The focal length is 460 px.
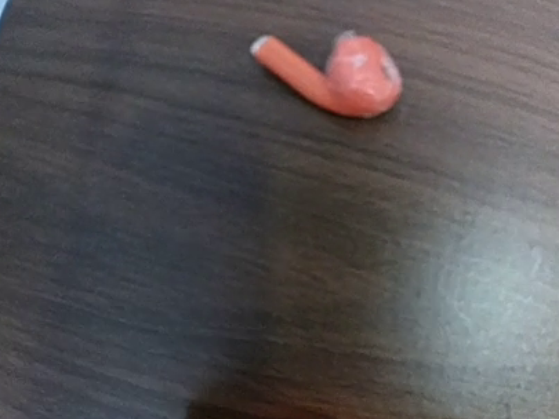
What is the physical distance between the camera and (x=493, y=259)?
0.312 feet

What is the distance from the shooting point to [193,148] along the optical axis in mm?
109

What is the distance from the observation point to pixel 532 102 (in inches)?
3.81

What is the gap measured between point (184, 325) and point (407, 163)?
0.207 feet

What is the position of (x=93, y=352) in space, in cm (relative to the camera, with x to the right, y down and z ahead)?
(-4.8, 3.6, 10.8)

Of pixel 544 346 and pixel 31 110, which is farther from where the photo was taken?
pixel 31 110

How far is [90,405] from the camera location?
0.350ft

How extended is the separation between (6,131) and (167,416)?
0.299 ft

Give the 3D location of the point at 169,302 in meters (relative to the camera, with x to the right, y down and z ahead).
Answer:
(-0.026, 0.022, 0.106)

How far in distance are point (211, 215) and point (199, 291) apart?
1.8 centimetres

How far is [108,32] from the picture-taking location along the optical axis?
117 millimetres

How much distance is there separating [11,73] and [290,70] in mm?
86

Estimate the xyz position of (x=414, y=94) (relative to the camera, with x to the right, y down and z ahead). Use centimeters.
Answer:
(3.1, -2.7, 10.2)

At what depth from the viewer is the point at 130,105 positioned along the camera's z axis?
11.3 centimetres

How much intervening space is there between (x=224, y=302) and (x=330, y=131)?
0.05 metres

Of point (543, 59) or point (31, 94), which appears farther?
point (31, 94)

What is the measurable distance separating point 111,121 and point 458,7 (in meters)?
0.09

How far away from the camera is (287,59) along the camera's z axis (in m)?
0.10

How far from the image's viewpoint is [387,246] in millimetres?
99

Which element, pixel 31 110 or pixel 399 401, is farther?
pixel 31 110

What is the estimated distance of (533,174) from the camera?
0.10 metres
